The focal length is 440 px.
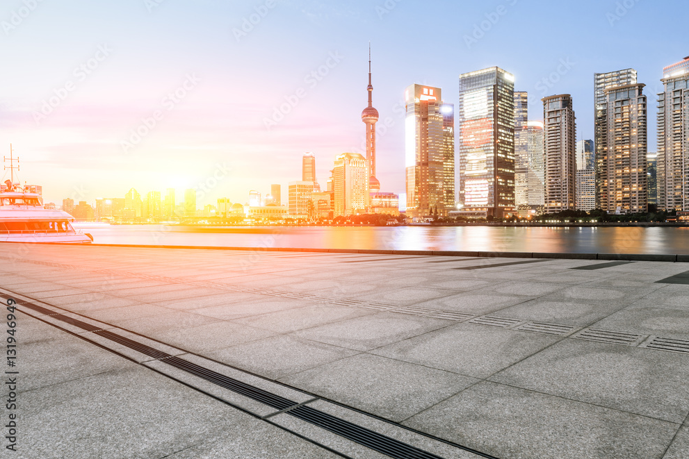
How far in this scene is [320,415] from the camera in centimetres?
394

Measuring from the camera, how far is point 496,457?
3.19m

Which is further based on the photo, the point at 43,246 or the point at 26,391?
the point at 43,246

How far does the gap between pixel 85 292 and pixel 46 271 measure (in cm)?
799

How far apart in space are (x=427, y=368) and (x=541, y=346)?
187 cm

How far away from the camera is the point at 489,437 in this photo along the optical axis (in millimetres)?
3492

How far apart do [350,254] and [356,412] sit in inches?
817

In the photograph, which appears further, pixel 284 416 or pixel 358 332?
pixel 358 332

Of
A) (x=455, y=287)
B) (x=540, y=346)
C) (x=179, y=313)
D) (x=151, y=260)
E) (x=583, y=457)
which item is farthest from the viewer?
(x=151, y=260)

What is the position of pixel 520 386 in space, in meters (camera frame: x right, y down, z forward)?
(1.81, 1.62, 4.55)

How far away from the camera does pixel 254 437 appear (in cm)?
353

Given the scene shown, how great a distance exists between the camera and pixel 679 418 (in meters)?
3.74

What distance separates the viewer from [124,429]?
373cm

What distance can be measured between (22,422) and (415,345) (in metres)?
4.43

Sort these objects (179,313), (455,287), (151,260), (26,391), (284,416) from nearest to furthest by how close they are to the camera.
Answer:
1. (284,416)
2. (26,391)
3. (179,313)
4. (455,287)
5. (151,260)

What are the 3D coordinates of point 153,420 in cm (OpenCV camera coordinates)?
(-168, 169, 388)

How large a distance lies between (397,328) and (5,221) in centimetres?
7189

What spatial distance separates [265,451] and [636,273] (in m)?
13.8

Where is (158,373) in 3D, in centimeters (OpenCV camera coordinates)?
(-219, 169, 517)

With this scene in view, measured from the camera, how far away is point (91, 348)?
6.28 m

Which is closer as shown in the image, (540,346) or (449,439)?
(449,439)

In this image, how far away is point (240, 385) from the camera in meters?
4.71

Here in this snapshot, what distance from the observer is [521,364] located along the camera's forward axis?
525 cm
